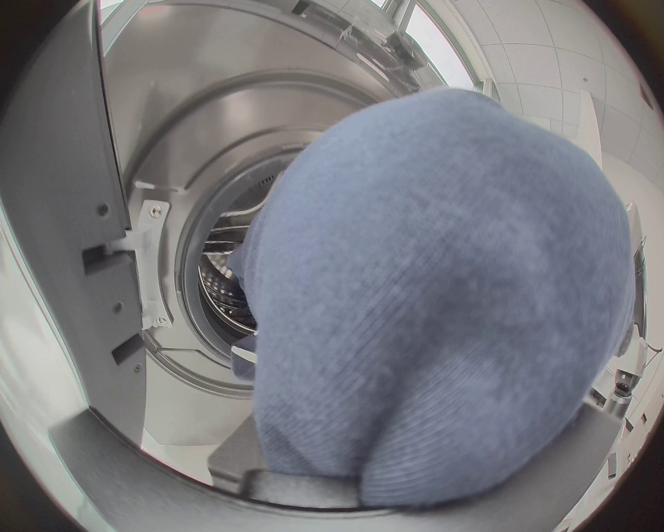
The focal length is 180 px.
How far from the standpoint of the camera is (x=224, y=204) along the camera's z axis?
13.4 centimetres

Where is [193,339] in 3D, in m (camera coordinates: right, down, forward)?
(-0.158, 0.086, 0.167)

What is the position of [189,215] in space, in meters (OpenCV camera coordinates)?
(-0.118, -0.042, 0.124)

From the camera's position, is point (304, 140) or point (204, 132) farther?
point (304, 140)

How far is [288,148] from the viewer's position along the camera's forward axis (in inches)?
5.49

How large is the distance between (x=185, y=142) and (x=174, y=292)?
5.28 inches

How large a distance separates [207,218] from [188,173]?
41mm

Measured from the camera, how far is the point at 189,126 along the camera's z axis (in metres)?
0.09

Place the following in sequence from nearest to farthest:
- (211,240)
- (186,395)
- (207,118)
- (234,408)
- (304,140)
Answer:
(207,118)
(304,140)
(186,395)
(234,408)
(211,240)

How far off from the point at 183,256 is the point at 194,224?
0.101 ft

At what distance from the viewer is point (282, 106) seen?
12.2 centimetres

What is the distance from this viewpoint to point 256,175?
0.448ft

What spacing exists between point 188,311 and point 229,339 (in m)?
0.09

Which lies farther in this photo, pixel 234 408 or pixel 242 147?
pixel 234 408

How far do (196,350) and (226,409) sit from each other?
159mm

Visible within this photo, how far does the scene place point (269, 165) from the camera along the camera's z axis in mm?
138

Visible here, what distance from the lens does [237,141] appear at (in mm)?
120

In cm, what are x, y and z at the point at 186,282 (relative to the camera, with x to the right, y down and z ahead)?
(-13.6, 1.6, 14.2)

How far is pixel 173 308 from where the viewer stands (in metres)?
0.14

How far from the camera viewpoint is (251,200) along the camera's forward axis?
391 mm

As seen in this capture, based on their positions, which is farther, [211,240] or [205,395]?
[211,240]

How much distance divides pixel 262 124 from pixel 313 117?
0.05 m

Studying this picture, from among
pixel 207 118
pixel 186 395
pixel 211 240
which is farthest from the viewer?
pixel 211 240
